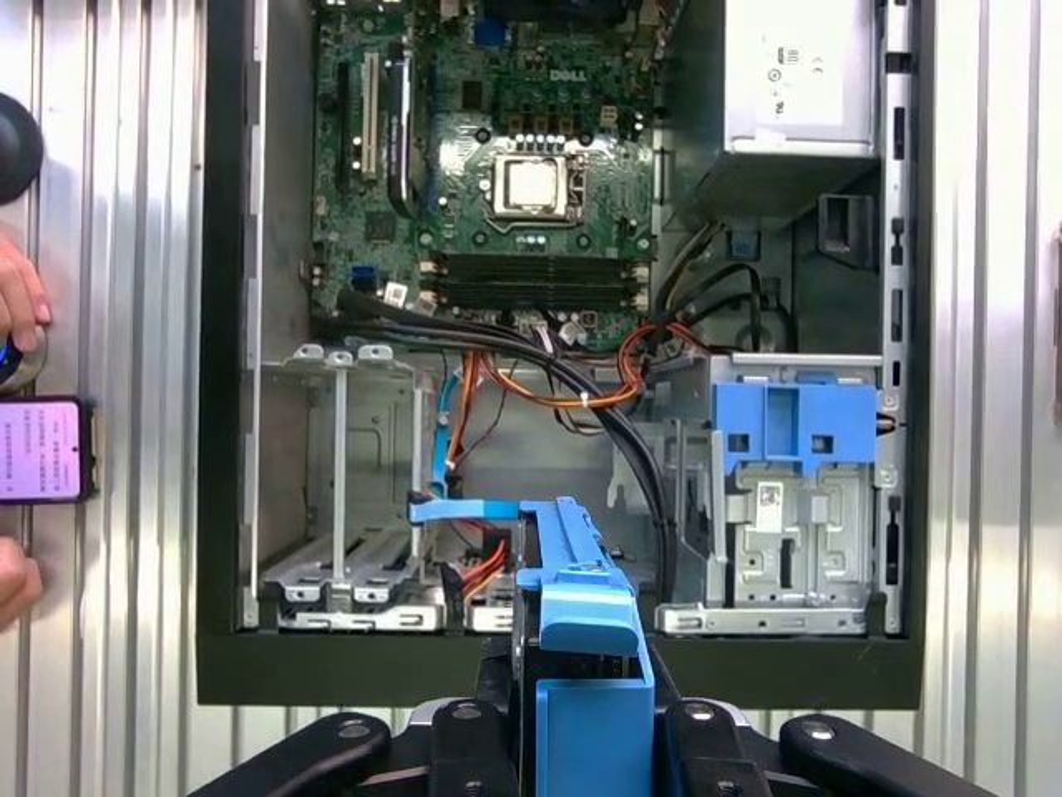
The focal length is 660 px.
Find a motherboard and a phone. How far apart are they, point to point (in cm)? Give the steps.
Motherboard: pixel (498, 165), depth ≈ 47.0 cm
Phone: pixel (43, 449), depth ≈ 46.9 cm
Difference in the image plane ≈ 38.7 cm
Depth difference = 47.0 - 46.9 = 0.1 cm
Total distance = √(difference in the image plane² + depth difference²) = √(38.7² + 0.1²) = 38.7 cm
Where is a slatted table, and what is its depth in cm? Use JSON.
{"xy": [135, 334], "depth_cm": 48.3}
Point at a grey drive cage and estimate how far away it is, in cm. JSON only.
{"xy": [798, 515], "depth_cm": 33.0}
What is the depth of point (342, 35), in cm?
46.9
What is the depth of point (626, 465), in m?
0.43
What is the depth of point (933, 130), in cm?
32.1
